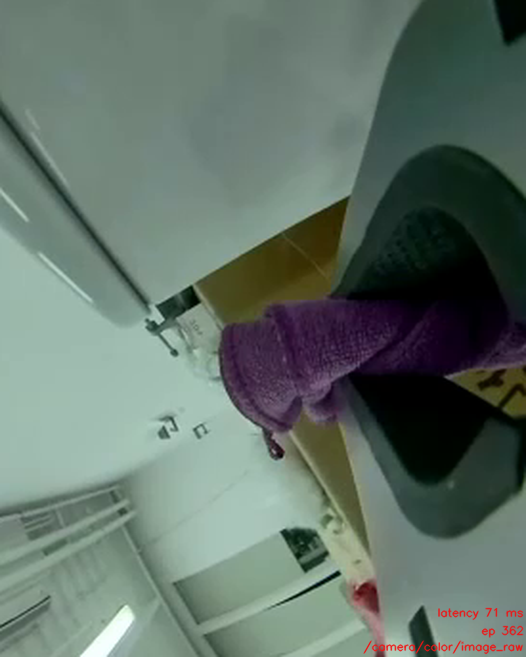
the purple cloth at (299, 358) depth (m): 0.10
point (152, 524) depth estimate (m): 3.12
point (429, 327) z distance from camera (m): 0.09
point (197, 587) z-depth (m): 2.92
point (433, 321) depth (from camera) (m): 0.09
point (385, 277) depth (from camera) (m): 0.09
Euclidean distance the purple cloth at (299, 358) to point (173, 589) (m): 4.48
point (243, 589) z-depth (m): 2.95
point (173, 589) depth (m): 2.84
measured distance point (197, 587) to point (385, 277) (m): 4.45
